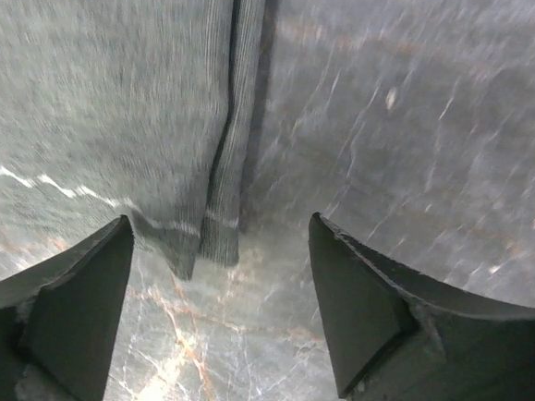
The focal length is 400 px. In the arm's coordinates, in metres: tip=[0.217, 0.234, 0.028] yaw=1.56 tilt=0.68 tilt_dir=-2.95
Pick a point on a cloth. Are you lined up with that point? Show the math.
Cloth: pixel (45, 77)
Where the gripper would land, going straight down: (227, 211)
Error right in the image ~ -0.078 m
Error up in the image ~ 0.055 m
Image right, in the arm's axes = (cos(yaw), sin(yaw)) = (cos(1.56), sin(1.56)) = (0.011, 1.000)
Image up, in the arm's axes = (-sin(yaw), cos(yaw)) = (-1.000, 0.011)
Move = error right * image right + error up * image up = -0.078 * (0.011, 1.000) + 0.055 * (-1.000, 0.011) = (-0.056, -0.077) m
Target = tip + move = (0.217, 0.234) + (-0.056, -0.077) = (0.161, 0.157) m
Distance to move = sqrt((-0.056)**2 + (-0.077)**2) = 0.095 m
Lined up (within 0.02 m)? 0.095 >= 0.02, so no
